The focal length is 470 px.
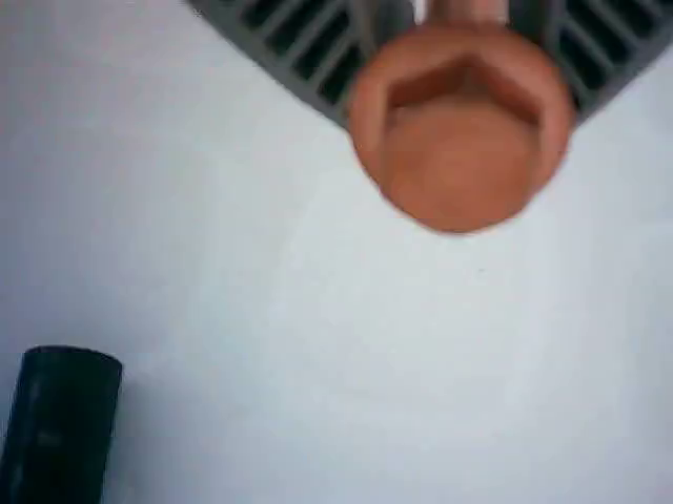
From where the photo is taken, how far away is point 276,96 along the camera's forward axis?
0.21 meters

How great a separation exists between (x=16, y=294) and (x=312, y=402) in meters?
0.16

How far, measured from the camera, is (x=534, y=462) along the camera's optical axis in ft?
0.86

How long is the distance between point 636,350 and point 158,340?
244 mm

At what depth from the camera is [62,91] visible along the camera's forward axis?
0.21 meters

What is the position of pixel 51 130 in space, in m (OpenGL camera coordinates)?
(-0.128, 0.054, -0.214)

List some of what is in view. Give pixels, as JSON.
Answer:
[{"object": "black sleeve", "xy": [59, 426]}]

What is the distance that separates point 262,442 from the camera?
26.2 cm

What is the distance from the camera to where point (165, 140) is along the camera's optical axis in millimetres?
214

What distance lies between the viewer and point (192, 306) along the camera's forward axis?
0.783 ft

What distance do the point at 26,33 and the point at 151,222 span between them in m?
0.09

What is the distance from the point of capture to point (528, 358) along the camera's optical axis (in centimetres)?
24.3

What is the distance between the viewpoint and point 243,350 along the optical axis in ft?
0.81

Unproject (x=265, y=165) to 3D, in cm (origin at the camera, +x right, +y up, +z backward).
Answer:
(-3.2, 4.0, -21.7)

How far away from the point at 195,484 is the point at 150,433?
0.133 feet
